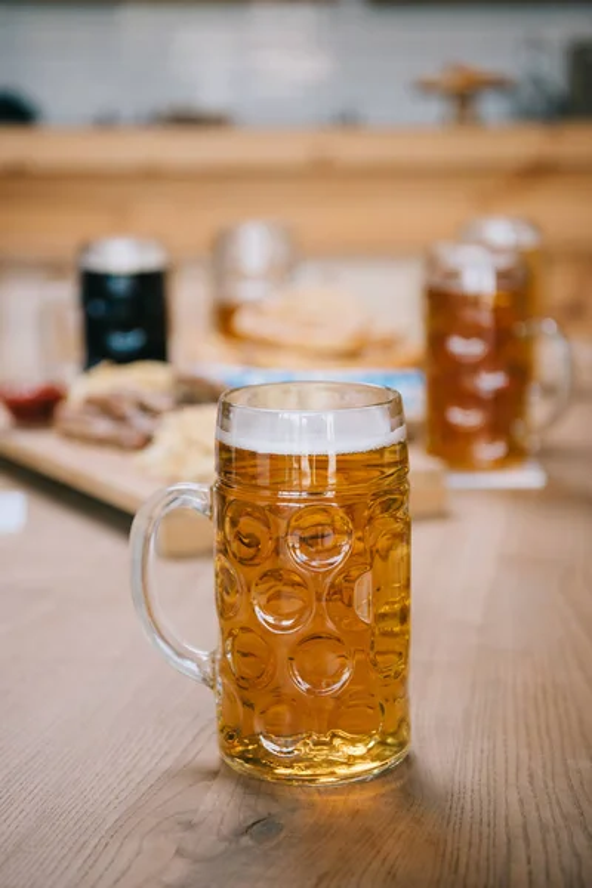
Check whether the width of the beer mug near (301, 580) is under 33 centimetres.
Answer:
yes
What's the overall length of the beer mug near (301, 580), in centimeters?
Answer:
20.5
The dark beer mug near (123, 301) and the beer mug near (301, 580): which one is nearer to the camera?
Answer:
beer mug
